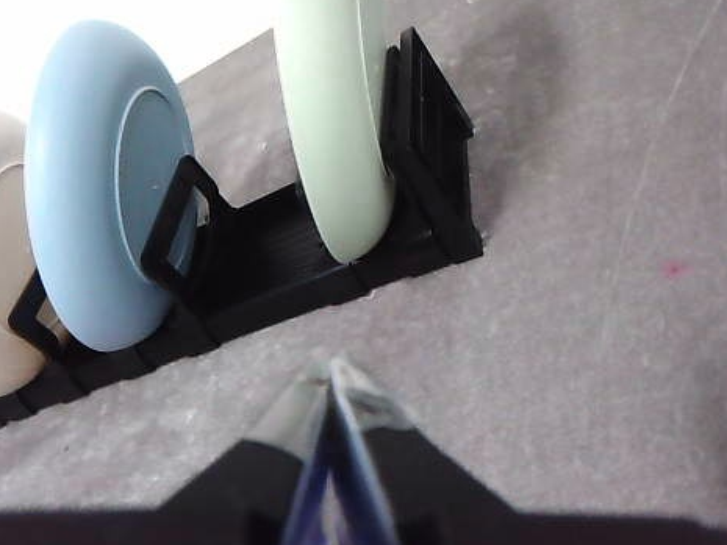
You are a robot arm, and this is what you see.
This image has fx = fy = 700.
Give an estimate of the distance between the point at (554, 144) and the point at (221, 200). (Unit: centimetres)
approx. 23 cm
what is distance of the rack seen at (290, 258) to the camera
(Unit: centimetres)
approx. 45 cm
